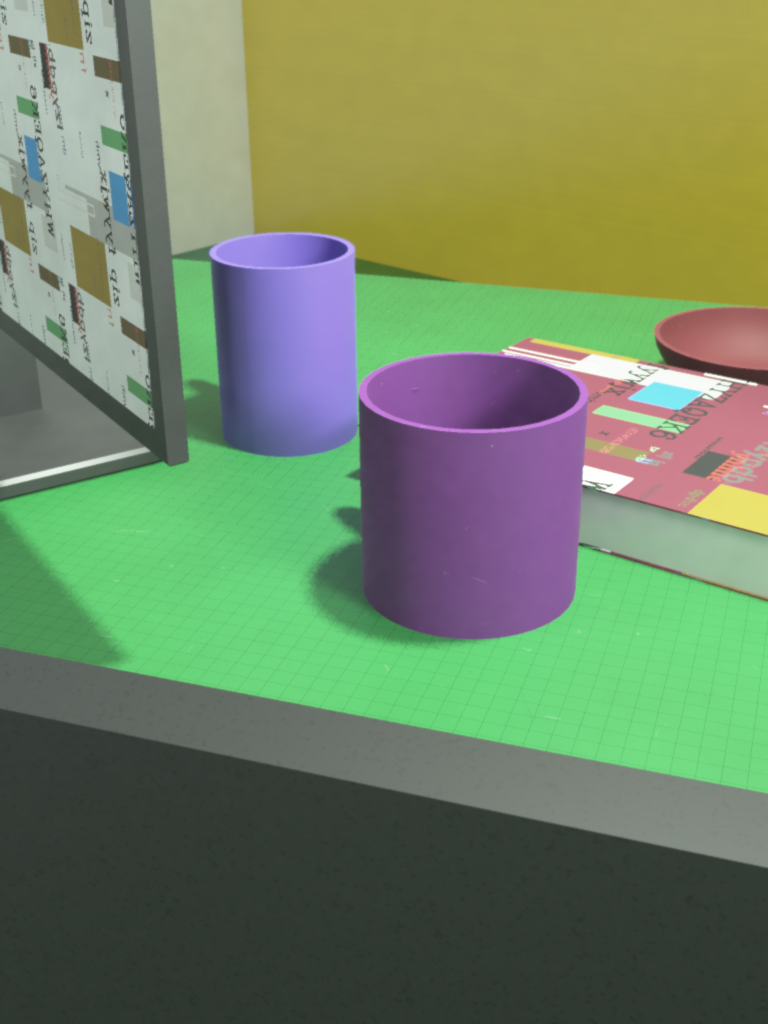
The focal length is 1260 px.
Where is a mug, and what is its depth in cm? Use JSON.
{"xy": [471, 493], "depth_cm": 45.5}
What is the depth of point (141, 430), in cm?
45.1
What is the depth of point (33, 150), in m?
0.474
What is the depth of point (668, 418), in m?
0.605
